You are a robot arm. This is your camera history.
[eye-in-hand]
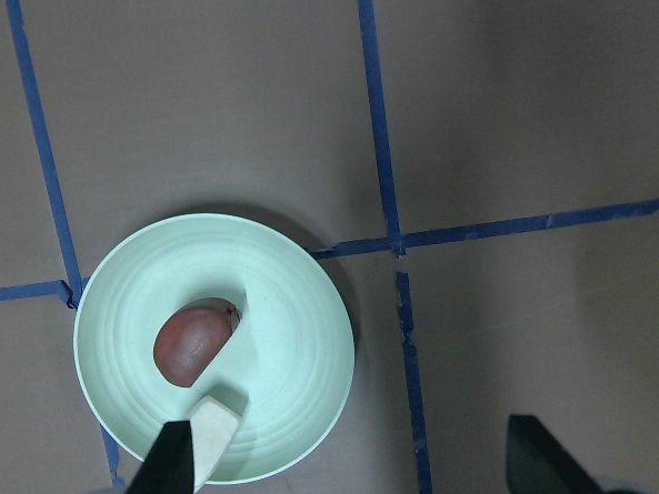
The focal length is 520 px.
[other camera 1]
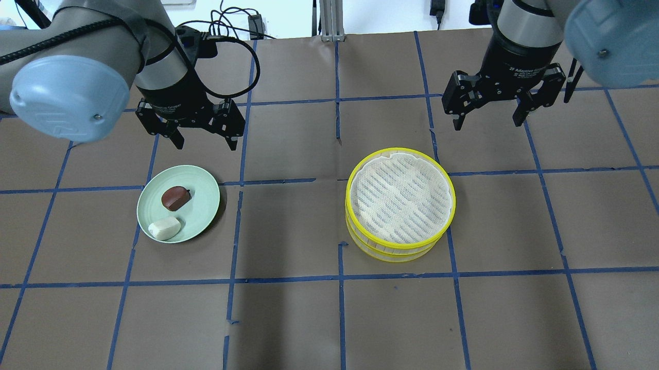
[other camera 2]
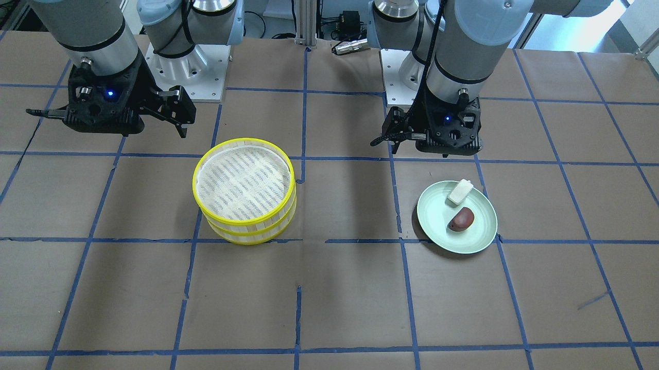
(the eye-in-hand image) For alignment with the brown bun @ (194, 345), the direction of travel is left.
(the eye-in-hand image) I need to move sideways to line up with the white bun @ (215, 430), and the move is 82 millimetres to the left.
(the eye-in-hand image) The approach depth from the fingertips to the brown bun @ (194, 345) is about 191 millimetres.
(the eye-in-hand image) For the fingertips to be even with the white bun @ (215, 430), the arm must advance 214 millimetres.
